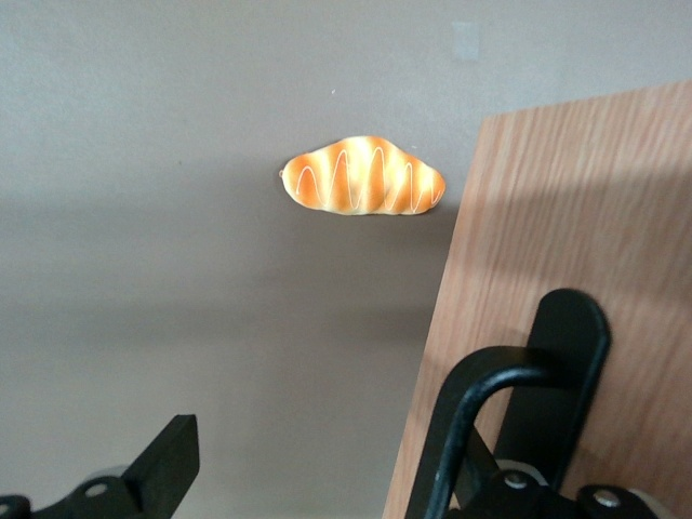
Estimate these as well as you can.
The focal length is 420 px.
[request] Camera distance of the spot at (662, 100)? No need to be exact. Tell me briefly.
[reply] 12 centimeters from the camera.
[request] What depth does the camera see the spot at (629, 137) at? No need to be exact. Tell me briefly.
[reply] Approximately 12 centimeters.
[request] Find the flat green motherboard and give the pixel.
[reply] I'd need a view that shows the flat green motherboard, and this one doesn't.
